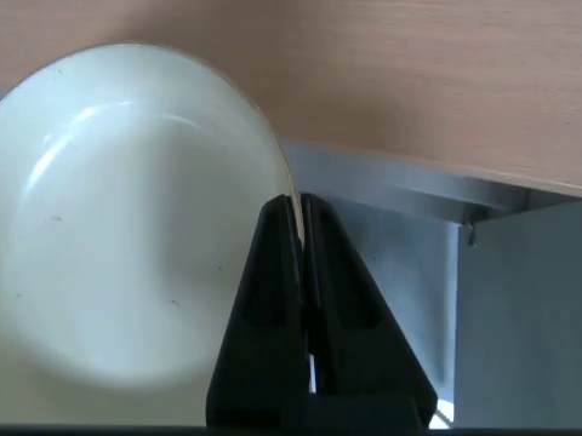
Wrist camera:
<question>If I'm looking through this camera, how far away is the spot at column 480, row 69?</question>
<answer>192 mm</answer>
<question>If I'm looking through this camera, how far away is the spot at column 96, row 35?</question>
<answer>240 mm</answer>
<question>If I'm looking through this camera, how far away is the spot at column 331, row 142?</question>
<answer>203 mm</answer>
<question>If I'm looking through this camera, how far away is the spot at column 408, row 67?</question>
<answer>199 mm</answer>
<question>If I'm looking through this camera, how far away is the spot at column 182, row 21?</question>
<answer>228 mm</answer>
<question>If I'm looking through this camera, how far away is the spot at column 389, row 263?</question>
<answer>895 mm</answer>
